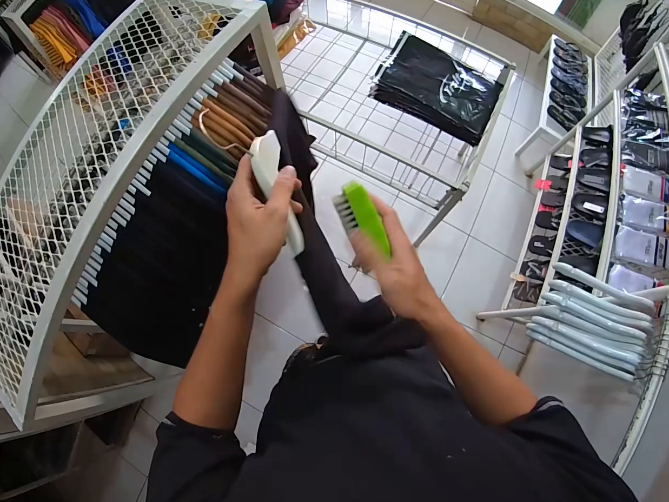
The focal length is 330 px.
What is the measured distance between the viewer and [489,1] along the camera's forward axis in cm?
153.6

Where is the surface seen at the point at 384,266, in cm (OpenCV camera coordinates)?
(5.2, 1.7, 34.7)

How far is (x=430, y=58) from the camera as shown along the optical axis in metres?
1.019

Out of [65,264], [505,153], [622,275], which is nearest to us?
[65,264]

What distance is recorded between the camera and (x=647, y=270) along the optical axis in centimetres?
56.1

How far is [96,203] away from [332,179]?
114.3 cm

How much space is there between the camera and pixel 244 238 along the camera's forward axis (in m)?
0.322

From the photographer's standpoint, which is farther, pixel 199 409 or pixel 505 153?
pixel 505 153

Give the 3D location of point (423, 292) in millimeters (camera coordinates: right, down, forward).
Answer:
(95, 45, 351)

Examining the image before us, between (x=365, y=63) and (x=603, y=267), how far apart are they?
1.101 metres

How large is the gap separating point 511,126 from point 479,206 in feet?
1.915

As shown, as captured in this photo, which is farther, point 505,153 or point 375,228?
point 505,153

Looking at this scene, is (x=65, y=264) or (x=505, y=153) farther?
(x=505, y=153)

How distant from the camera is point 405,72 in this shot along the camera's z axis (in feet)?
3.287

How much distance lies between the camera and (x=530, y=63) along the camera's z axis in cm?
162.2

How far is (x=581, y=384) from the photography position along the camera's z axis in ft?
2.681

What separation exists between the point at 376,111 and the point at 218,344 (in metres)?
1.009

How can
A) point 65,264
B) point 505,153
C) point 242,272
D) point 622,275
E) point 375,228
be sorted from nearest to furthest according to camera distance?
1. point 242,272
2. point 375,228
3. point 65,264
4. point 622,275
5. point 505,153

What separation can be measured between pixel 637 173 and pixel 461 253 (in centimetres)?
90.8

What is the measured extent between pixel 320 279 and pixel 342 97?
0.928 m

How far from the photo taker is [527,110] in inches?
62.67

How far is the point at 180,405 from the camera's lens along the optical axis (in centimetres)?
33.1

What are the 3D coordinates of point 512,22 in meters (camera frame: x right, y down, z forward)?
(1.155, -1.461, 1.549)
